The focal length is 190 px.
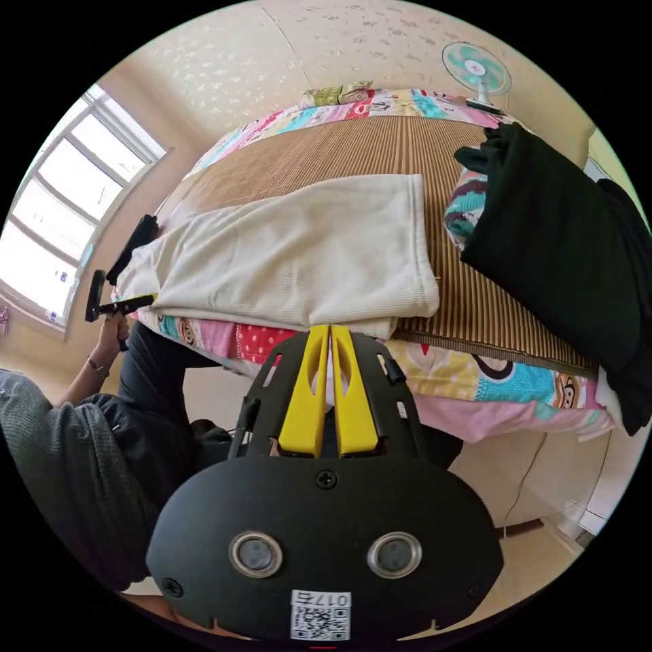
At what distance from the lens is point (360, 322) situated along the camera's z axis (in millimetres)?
216

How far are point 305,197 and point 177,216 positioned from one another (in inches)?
30.38

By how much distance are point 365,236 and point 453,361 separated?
198 millimetres

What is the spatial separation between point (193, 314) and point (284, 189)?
34.6 centimetres

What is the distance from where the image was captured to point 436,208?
9.70 inches

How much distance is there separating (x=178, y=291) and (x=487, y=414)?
564 mm

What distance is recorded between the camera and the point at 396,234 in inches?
8.99

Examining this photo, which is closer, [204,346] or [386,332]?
[386,332]

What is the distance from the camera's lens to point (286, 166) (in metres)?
0.42

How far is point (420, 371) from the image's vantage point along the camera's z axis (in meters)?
0.20

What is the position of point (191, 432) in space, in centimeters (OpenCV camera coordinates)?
(-40.1, 29.9, 44.0)

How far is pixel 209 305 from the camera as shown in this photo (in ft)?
0.95

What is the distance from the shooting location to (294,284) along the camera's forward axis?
25.4cm

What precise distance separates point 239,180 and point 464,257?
27.42 inches

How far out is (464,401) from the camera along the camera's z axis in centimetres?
18.1

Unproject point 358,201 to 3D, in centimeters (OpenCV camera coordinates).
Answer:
(5.1, -20.7, 25.6)

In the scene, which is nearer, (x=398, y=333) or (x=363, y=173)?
(x=398, y=333)

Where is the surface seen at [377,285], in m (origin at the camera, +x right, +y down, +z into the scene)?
(0.061, -0.055, 0.214)

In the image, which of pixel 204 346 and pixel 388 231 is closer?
pixel 388 231

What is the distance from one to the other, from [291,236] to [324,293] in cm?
12.2

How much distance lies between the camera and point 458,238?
0.20 metres
